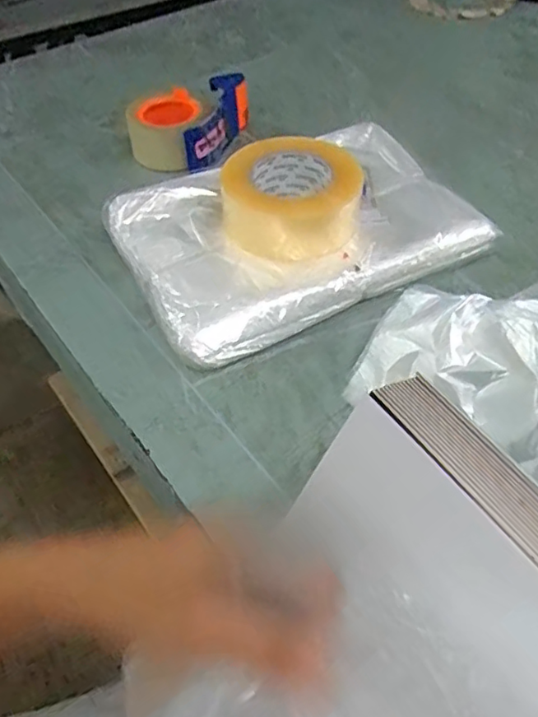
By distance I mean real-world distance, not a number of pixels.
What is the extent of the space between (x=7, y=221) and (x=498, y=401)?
0.549m

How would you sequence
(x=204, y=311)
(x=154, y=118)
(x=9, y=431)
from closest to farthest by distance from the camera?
1. (x=204, y=311)
2. (x=154, y=118)
3. (x=9, y=431)

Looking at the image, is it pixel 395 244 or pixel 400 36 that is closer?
pixel 395 244

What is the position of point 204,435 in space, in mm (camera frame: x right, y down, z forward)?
(-53, 62, 464)

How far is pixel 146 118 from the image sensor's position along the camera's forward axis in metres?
0.727

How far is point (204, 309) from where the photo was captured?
19.74 inches

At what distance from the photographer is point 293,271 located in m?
0.540

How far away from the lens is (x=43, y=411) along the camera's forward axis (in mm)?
1628

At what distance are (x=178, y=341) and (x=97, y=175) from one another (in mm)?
348

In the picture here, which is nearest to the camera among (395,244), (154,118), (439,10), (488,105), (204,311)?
(204,311)

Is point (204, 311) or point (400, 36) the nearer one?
point (204, 311)

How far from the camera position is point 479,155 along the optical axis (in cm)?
74.3

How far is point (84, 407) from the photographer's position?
1220 millimetres

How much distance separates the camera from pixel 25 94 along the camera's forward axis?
86.8cm

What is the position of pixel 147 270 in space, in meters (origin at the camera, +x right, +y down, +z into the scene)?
(-0.116, -0.084, 0.549)

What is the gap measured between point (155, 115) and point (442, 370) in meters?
0.510

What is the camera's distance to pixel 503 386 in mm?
412

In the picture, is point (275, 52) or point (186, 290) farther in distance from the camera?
point (275, 52)

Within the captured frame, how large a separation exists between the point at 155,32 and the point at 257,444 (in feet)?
2.758

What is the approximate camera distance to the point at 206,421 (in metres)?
0.472

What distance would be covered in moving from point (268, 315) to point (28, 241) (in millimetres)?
303

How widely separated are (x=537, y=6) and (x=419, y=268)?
829 millimetres

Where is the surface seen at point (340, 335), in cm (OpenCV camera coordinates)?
(6.7, -2.1, 53.2)
